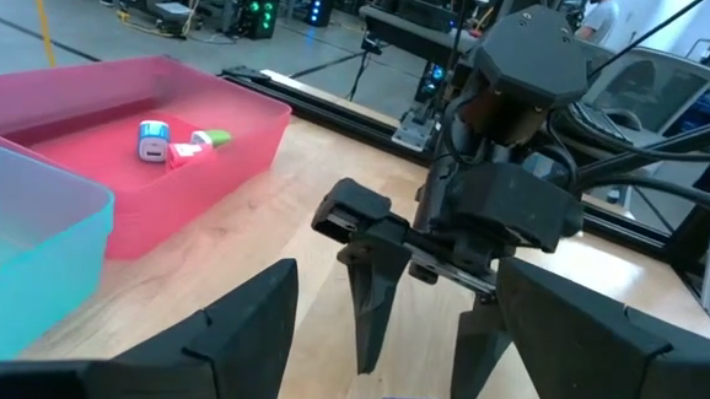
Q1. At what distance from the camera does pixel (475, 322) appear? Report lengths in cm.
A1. about 25.5 cm

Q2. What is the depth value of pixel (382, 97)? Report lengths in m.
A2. about 3.521 m

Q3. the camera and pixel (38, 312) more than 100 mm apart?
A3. yes

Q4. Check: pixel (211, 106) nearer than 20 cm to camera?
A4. no

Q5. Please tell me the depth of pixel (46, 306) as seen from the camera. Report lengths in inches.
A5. about 8.7 in

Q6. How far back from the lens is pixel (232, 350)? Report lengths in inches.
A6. about 2.6 in

